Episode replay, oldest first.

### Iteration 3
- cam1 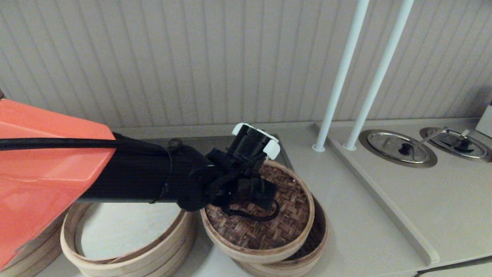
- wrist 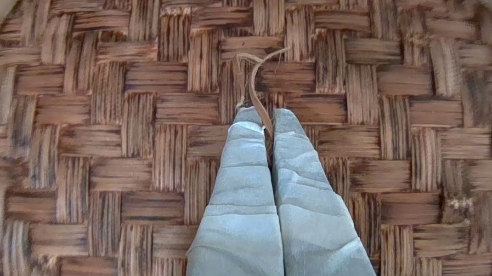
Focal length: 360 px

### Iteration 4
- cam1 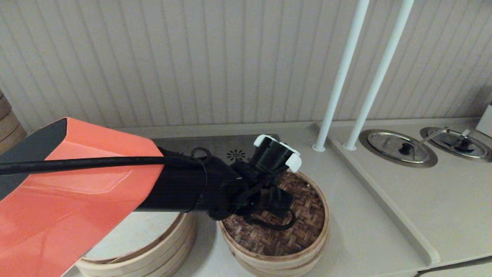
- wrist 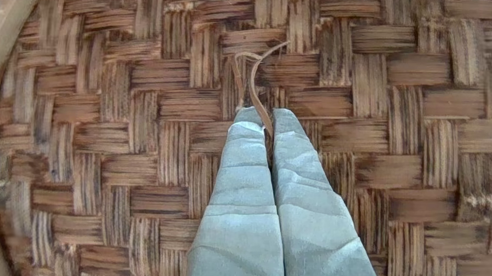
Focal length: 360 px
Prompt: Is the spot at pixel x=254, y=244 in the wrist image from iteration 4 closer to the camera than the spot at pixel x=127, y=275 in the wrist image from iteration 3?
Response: yes

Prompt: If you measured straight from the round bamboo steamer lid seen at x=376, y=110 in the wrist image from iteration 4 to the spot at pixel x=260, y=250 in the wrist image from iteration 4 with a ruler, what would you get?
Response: 93 millimeters

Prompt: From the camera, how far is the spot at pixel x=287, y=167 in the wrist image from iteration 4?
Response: 108 millimeters

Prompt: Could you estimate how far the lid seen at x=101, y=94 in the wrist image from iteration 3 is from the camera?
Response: 169 millimeters

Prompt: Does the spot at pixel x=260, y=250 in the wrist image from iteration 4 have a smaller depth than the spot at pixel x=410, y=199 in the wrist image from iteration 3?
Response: yes

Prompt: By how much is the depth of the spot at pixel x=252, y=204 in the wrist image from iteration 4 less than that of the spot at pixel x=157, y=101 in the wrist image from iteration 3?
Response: 74 millimeters

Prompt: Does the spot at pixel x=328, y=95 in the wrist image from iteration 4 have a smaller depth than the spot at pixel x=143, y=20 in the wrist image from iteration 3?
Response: yes

